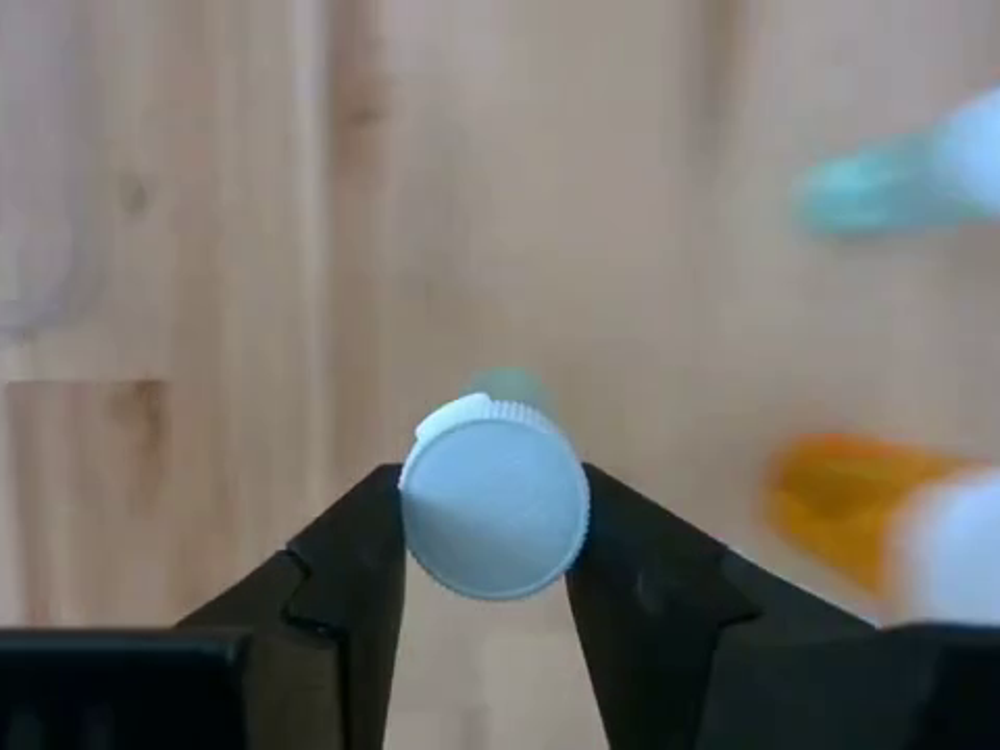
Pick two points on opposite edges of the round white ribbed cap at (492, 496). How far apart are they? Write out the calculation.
True size ≈ 2.6 cm
Endpoints: (411, 551), (571, 444)
Size in the image = √((571 − 411)² + (551 − 444)²) = 192 px
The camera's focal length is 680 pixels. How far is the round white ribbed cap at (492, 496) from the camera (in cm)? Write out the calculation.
Depth = focal length × true size ÷ size in the image = 680 × 2.6 ÷ 192 = 9.2 cm
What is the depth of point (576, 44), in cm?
18.3
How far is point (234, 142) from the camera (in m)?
0.179
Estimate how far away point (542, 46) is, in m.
0.182
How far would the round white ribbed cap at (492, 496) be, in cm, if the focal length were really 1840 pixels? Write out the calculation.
Depth = focal length × true size ÷ size in the image = 1840 × 2.6 ÷ 192 = 24.9 cm
